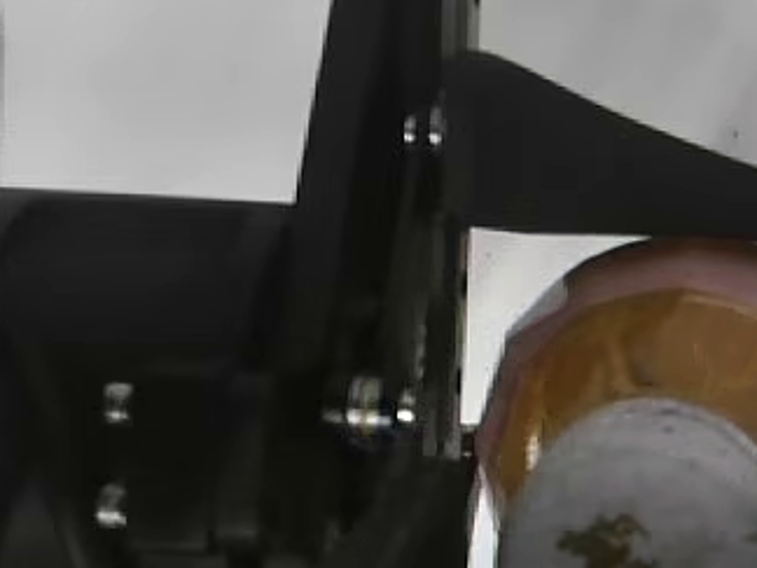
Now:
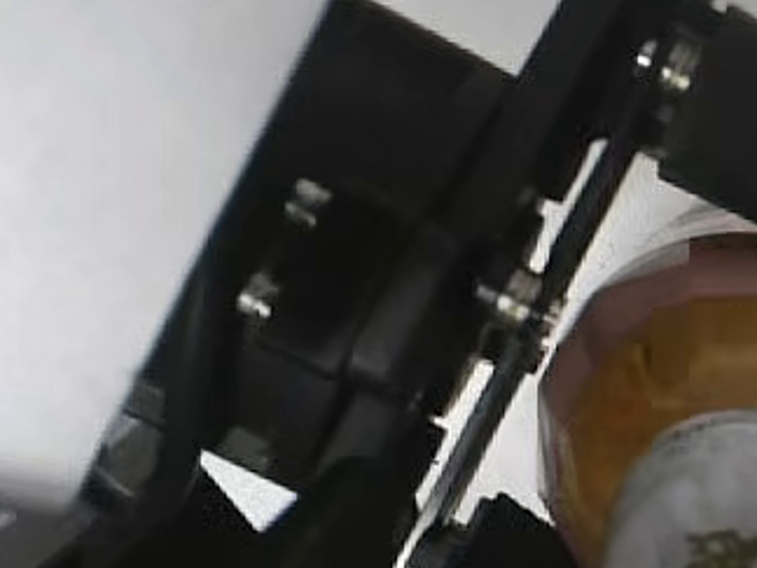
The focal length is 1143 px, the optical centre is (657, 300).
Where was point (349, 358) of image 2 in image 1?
[215, 530]
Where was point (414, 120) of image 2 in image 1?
[204, 281]
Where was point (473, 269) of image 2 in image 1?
[309, 400]
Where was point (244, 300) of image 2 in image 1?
[102, 516]
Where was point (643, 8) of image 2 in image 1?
[405, 88]
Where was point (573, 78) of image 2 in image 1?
[350, 179]
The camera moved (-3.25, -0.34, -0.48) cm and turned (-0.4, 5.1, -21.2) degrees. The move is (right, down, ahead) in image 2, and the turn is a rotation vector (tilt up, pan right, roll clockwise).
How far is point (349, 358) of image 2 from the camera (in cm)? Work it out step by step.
Same point in image 1: (215, 530)
Lens distortion: small
With the camera's turn undone = (215, 530) rotated by (0.4, -5.1, 21.2) degrees = (41, 330)
Disparity in x = 41 - 349 = -308 px
Pixels from centre = 41 - 657 = -616 px
Depth = (focal length × move right - pixels from centre × move ahead) / disparity = (1143 × (-3.25) - (-616) × (-0.48)) / (-308) = (-3714.75 - 295.68) / (-308) = -4010.43 / (-308) = 13.0 cm
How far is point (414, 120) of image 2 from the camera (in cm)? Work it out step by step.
Same point in image 1: (204, 281)
Lens distortion: small
With the camera's turn undone = (204, 281) rotated by (0.4, -5.1, 21.2) degrees = (125, 84)
Disparity in x = 125 - 414 = -289 px
Pixels from centre = 125 - 657 = -532 px
Depth = (focal length × move right - pixels from centre × move ahead) / disparity = (1143 × (-3.25) - (-532) × (-0.48)) / (-289) = (-3714.75 - 255.36) / (-289) = -3970.11 / (-289) = 13.7 cm
